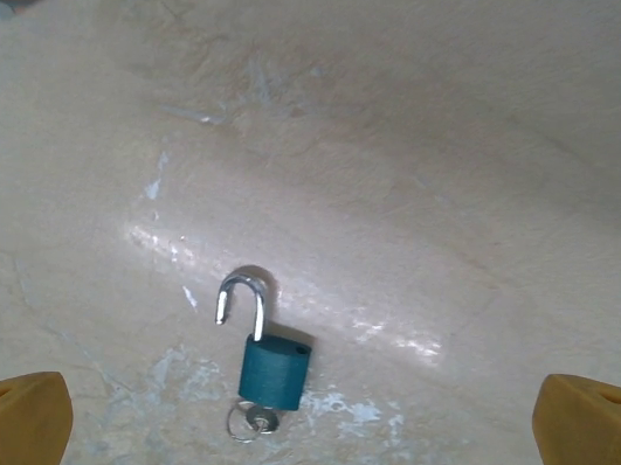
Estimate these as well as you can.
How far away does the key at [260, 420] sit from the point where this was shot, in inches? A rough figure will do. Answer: 7 in
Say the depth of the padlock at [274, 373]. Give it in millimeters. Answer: 169 mm
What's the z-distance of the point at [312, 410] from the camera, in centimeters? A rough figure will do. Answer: 18 cm
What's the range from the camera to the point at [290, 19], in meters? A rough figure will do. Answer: 0.15 m
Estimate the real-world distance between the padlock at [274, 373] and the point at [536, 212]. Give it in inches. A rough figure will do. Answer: 4 in
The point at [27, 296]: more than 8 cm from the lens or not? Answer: yes
